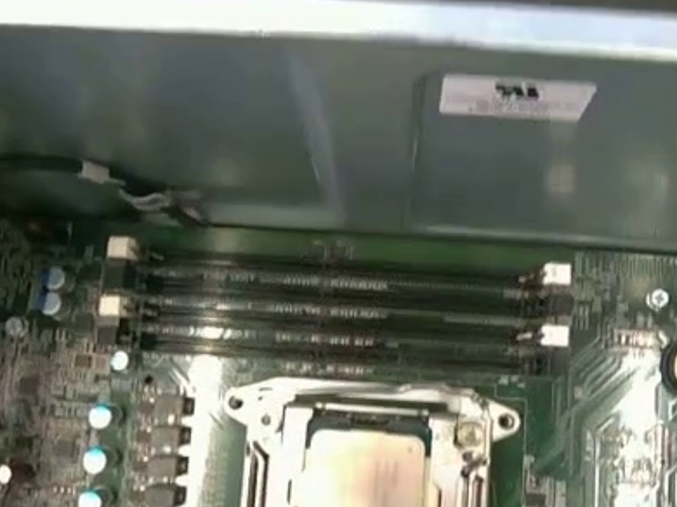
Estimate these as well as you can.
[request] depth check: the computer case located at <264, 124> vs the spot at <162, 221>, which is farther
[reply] The spot at <162, 221>
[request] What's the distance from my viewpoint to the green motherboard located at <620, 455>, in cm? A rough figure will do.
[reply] 23 cm
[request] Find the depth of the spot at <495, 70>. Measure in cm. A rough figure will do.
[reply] 13 cm
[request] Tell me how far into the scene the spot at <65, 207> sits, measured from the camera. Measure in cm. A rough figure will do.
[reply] 25 cm
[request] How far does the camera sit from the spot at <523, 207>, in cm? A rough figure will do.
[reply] 22 cm
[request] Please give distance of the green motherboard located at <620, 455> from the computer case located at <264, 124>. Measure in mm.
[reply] 165 mm
